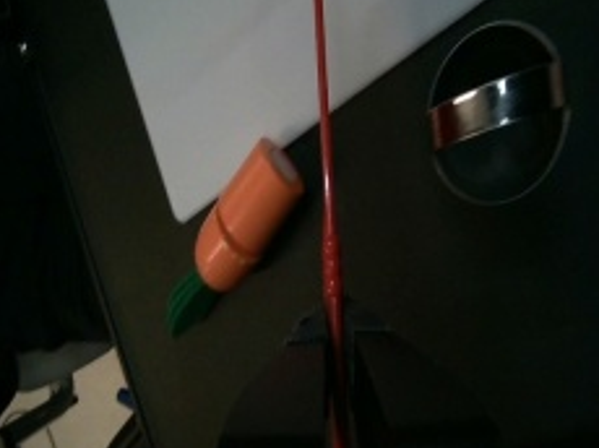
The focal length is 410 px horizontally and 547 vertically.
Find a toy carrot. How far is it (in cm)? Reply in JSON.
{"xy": [246, 220], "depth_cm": 23.2}
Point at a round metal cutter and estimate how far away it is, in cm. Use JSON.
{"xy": [501, 113], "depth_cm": 13.4}
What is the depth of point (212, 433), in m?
0.31
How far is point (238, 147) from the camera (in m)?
0.26
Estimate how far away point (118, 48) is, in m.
0.29
